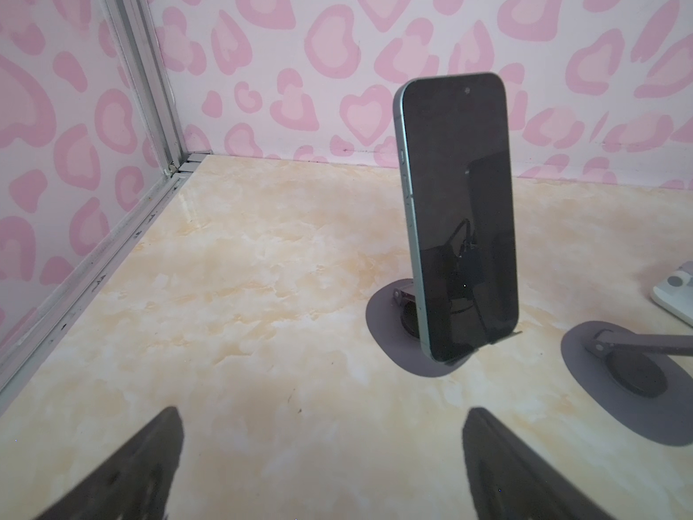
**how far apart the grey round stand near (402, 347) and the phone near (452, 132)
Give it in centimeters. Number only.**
14.5

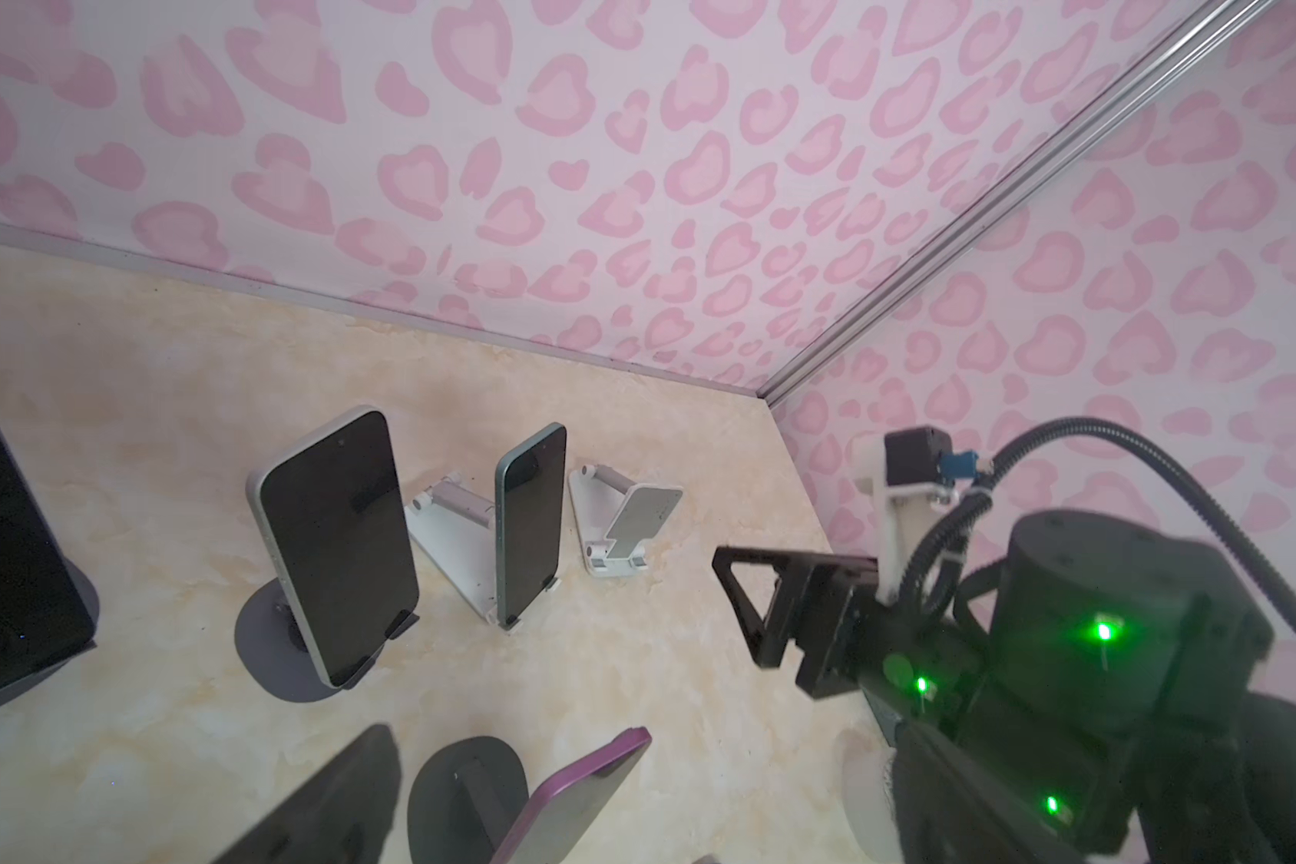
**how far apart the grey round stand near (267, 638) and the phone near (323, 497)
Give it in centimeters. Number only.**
15.0

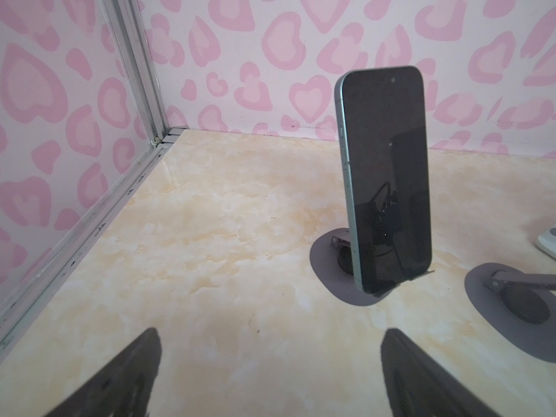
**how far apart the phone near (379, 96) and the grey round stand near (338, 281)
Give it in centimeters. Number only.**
15.4

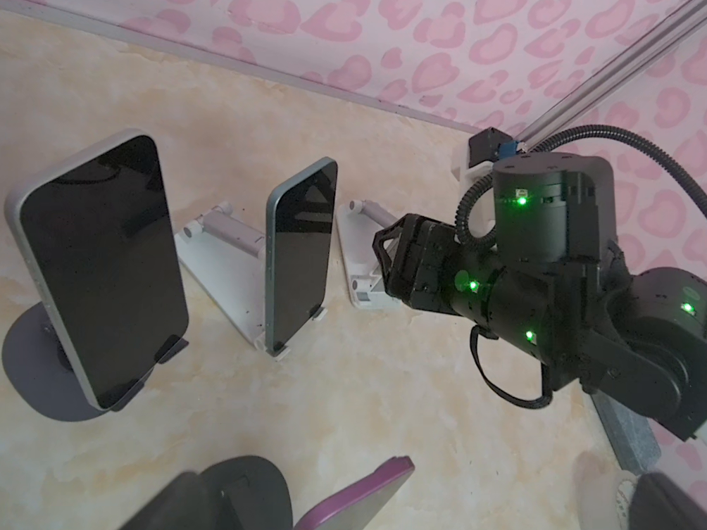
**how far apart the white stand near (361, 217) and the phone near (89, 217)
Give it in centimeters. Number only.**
33.0

